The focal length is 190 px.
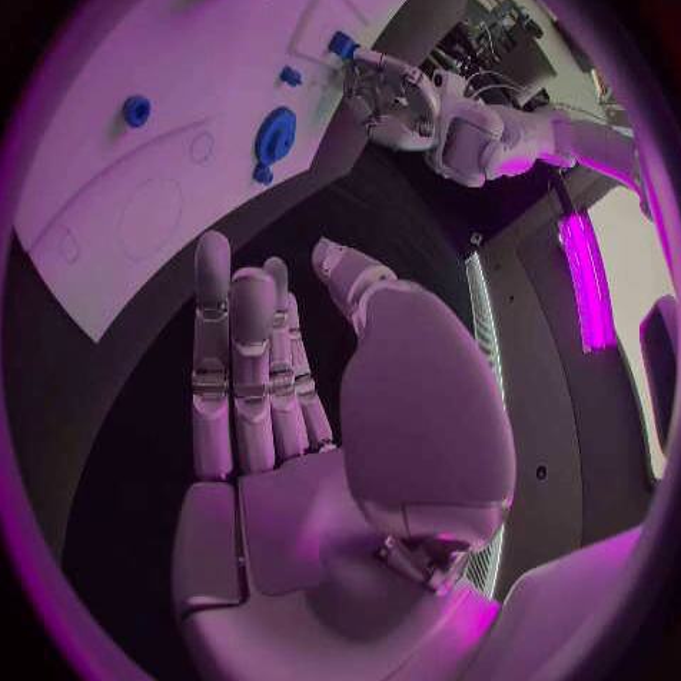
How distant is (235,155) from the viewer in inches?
5.23

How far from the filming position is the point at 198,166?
10.6cm

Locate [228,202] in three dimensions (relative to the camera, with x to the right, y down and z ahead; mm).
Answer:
(-122, -121, 169)

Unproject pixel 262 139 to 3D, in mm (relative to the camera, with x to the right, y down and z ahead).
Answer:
(-74, -155, 137)

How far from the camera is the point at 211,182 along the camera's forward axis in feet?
0.425

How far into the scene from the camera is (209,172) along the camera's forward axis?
0.120 m

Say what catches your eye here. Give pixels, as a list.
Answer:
- dark worktop [113, 427]

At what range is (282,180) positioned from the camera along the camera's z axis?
0.248 meters

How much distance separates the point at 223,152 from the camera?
0.119m

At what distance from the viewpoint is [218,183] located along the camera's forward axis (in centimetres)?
13.9

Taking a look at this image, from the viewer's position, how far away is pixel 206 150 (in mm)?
102
